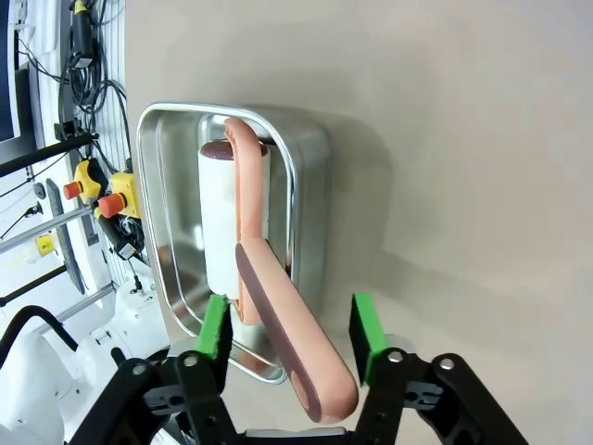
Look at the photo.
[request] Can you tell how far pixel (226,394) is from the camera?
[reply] approx. 0.409 m
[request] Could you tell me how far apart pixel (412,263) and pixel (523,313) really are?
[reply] approx. 0.075 m
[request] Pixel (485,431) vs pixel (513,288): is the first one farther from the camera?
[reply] no
